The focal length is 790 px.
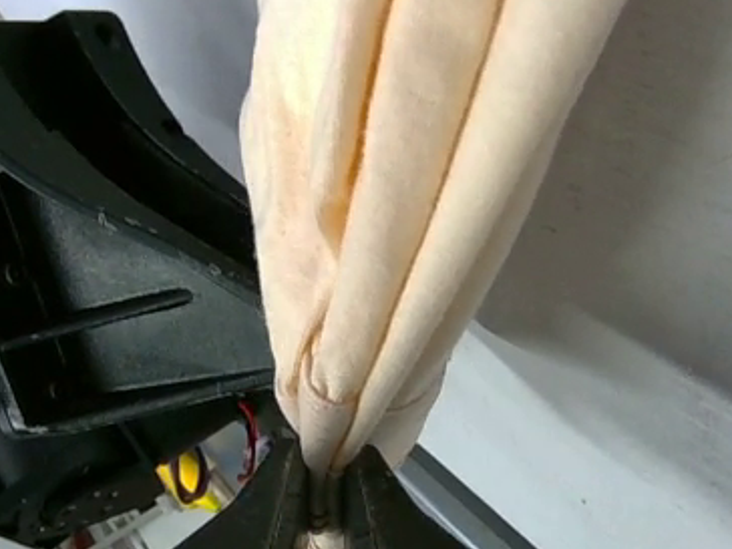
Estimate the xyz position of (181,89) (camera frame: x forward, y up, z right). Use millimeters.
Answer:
(289, 66, -67)

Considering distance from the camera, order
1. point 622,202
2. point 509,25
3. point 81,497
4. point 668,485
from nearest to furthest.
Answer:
point 509,25, point 622,202, point 668,485, point 81,497

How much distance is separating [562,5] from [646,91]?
0.030 m

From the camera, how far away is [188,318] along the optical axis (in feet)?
0.550

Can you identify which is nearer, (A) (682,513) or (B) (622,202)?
(B) (622,202)

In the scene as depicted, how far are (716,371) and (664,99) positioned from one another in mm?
47

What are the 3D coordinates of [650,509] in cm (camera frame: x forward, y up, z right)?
(16.9, -5.1, 6.1)

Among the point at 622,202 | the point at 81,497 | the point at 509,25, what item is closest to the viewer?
the point at 509,25

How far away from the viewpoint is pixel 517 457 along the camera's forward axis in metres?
0.211

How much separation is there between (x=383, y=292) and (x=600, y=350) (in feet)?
0.208

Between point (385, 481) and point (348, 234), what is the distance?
0.120ft

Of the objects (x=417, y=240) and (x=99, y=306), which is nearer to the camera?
(x=417, y=240)

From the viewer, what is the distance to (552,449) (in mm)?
192

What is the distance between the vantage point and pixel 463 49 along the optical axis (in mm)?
95

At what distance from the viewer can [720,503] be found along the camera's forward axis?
5.81 inches

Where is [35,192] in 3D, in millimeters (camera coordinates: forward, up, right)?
(167, 17, -71)

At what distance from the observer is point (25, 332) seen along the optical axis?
0.178 meters

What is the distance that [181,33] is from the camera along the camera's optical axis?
0.258m

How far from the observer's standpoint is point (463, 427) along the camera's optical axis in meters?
0.230

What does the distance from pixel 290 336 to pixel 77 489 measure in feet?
0.952

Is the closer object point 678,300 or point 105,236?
point 678,300

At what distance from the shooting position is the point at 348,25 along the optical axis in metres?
0.097

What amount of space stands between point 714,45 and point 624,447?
91 mm
